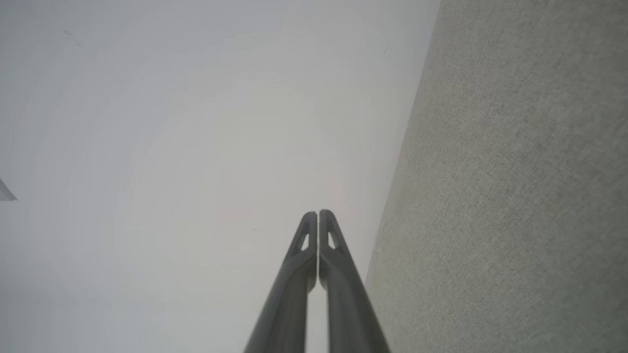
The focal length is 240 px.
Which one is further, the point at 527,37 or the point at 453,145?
the point at 453,145

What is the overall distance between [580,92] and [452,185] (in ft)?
0.408

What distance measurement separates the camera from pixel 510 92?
162mm

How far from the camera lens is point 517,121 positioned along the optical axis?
15.6 cm

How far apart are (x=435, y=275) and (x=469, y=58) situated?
0.215 m

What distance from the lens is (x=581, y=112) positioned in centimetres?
11.6

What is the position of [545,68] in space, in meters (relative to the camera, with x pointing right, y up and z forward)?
(0.137, 0.063, 0.136)

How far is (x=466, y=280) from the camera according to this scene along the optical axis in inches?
7.91

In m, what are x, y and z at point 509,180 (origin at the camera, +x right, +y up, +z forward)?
(0.133, -0.004, 0.160)

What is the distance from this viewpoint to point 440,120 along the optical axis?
259 mm

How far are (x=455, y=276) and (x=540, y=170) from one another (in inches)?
4.87

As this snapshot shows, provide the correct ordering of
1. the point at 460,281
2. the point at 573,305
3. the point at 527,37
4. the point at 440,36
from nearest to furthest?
the point at 573,305
the point at 527,37
the point at 460,281
the point at 440,36

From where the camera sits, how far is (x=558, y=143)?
0.418 ft

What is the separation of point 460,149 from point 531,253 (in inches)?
4.11

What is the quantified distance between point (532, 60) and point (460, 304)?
19.7 cm

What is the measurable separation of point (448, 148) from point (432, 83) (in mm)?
101

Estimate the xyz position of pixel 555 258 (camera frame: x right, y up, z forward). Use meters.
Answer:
(0.134, -0.046, 0.127)

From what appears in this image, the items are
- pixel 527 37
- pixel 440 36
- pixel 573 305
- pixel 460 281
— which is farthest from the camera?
pixel 440 36

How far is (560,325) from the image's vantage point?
0.123 m

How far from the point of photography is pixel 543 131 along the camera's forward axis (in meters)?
0.137

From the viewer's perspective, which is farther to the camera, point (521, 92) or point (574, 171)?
point (521, 92)

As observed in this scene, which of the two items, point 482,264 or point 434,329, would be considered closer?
point 482,264

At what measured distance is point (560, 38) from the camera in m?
0.127
